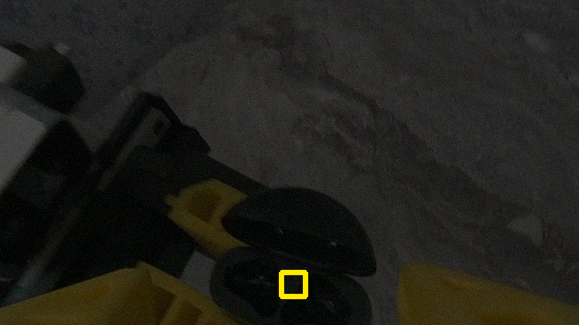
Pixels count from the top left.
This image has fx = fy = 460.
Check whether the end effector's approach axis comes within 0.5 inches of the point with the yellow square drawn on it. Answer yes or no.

No

